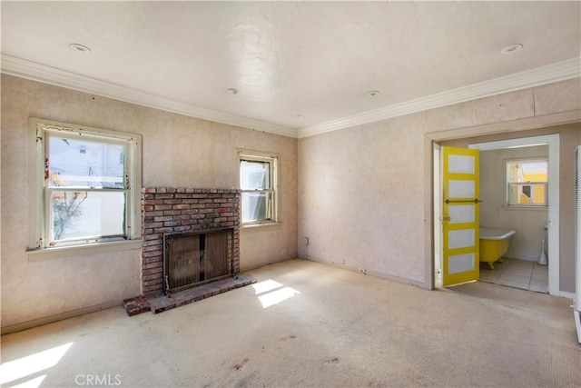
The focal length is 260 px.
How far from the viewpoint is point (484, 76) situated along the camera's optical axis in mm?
2959

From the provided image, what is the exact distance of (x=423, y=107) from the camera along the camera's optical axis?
370cm

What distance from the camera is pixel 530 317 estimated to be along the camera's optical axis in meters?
2.83

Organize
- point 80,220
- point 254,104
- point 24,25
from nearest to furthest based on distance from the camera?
1. point 24,25
2. point 80,220
3. point 254,104

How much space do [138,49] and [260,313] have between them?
9.72 ft

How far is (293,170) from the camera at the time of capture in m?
5.44

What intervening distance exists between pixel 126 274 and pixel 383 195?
3.82 meters

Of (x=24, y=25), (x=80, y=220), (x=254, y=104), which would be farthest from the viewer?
(x=254, y=104)

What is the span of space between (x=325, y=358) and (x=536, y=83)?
363 cm

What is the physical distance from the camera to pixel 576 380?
74.2 inches

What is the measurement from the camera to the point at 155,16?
6.30 ft

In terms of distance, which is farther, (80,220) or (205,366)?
(80,220)

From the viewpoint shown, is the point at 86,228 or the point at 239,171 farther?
the point at 239,171

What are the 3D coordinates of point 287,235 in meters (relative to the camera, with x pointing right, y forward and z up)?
(-0.07, 5.33, -0.86)

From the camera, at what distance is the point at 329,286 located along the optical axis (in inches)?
151

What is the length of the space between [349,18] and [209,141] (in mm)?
2838

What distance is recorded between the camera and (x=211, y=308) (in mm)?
3131

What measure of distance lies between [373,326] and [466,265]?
2.31 m

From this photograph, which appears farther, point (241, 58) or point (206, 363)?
point (241, 58)

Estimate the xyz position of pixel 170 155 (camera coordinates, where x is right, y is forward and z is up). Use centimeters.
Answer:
(-171, 368, 54)

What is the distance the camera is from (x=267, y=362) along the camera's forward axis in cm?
212

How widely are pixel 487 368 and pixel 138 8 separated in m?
3.75

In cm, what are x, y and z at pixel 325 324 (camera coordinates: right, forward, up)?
(37, 272, -137)
